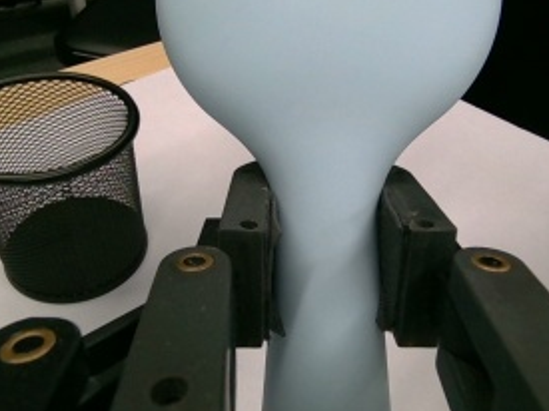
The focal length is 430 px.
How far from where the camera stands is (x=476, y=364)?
0.228 feet

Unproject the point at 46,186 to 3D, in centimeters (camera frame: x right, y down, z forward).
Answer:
(-9.8, -0.8, 19.0)

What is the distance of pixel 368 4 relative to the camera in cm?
7.0

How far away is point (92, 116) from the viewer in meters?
0.247

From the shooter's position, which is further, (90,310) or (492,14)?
(90,310)

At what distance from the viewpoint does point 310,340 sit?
3.36 inches

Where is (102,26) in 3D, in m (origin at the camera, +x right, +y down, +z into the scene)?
(-0.392, -0.409, 0.996)

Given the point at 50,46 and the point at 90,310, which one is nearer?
the point at 90,310

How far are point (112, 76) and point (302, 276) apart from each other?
450mm

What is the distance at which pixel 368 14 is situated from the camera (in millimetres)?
71

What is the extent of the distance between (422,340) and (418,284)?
0.013 metres

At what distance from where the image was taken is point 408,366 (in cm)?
24.6

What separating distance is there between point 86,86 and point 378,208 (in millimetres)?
206

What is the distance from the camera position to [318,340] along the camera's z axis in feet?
0.277

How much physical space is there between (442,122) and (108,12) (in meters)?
0.919

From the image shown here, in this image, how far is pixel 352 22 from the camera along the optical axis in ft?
0.235

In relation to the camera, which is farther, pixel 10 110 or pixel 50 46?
pixel 50 46

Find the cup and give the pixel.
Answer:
(36,188)
